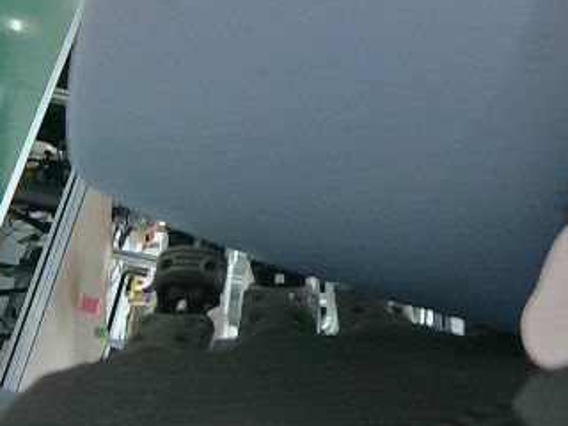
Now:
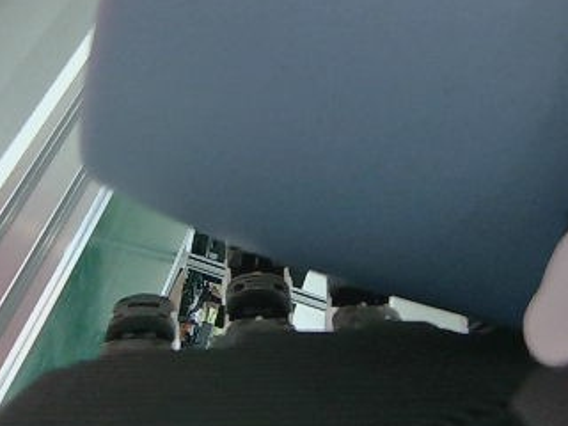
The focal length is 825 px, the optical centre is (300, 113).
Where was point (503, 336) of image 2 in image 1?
on the gripper
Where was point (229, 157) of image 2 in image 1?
moved
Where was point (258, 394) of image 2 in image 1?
on the gripper
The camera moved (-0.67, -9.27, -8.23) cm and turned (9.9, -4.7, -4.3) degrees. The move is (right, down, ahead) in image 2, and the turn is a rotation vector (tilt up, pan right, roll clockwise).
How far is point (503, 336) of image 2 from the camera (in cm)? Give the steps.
Same point in image 1: it moves with the camera, so can't triangulate
Depth ≈ 11.4 cm
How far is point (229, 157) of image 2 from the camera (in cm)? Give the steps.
Same point in image 1: it moved, so can't triangulate
Depth ≈ 11.7 cm
